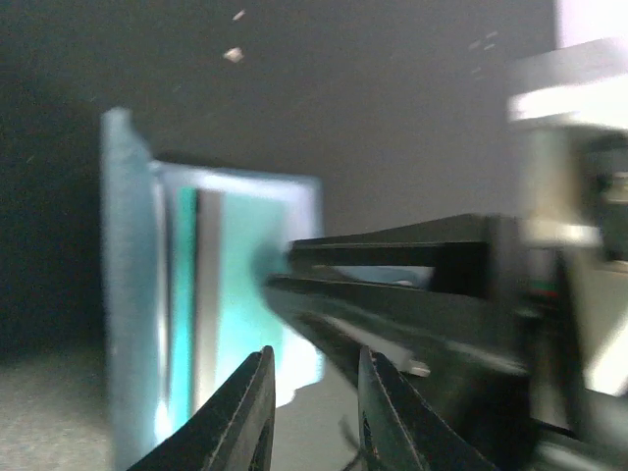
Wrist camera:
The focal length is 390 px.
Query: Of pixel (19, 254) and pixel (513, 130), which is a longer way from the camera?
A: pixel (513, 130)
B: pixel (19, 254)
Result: A
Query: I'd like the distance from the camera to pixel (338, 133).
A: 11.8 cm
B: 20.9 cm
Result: B
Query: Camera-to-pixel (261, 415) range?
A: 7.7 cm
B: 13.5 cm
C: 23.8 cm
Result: A
